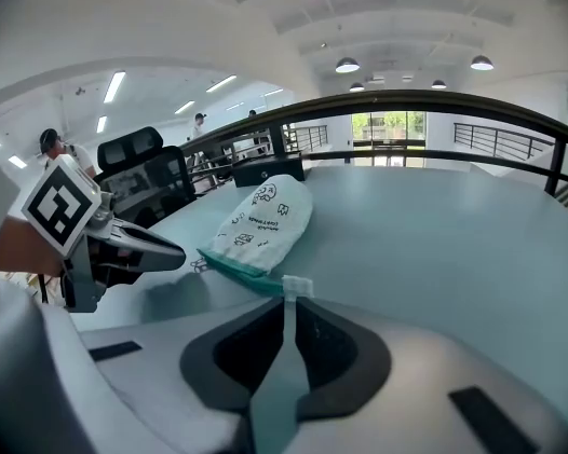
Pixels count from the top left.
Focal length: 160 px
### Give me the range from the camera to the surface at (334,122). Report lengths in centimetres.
531.7 centimetres

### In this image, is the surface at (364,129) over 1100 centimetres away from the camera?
No

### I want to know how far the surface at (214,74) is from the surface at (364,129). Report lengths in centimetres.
508.8 centimetres

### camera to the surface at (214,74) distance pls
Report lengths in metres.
2.998 metres

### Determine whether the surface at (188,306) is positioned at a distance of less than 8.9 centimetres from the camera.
No

